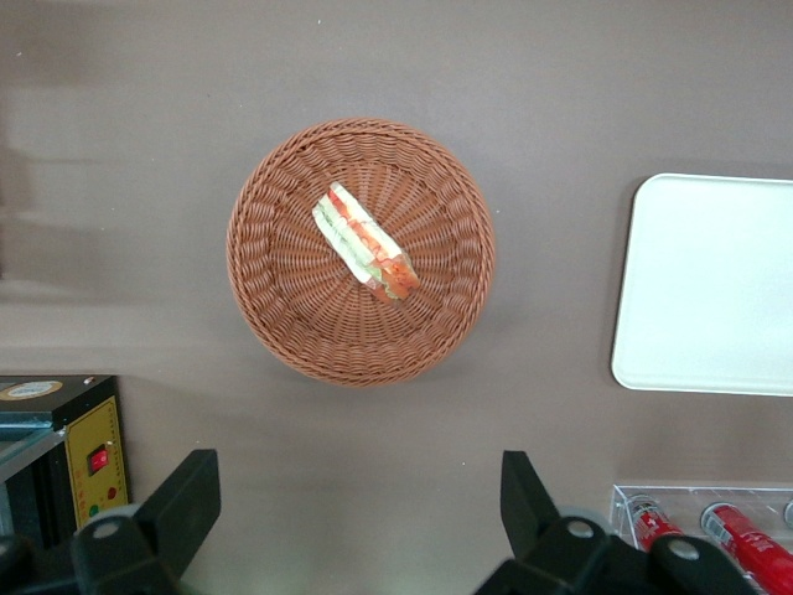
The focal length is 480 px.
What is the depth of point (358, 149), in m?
0.531
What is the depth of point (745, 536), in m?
0.588
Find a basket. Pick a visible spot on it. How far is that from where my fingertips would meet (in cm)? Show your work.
Where the fingertips would meet: at (364, 458), depth ≈ 16.3 cm
Basket: at (304, 304), depth ≈ 57.6 cm
Forward = object depth − fingertip depth = 57.6 − 16.3 = 41.3 cm
Right of the fingertips ≈ -10.3 cm
Down from the fingertips ≈ -5.2 cm
Total distance = √(forward² + right² + down²) = √(41.3² + (-10.3)² + (-5.2)²) = 42.9 cm
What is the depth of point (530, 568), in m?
0.087
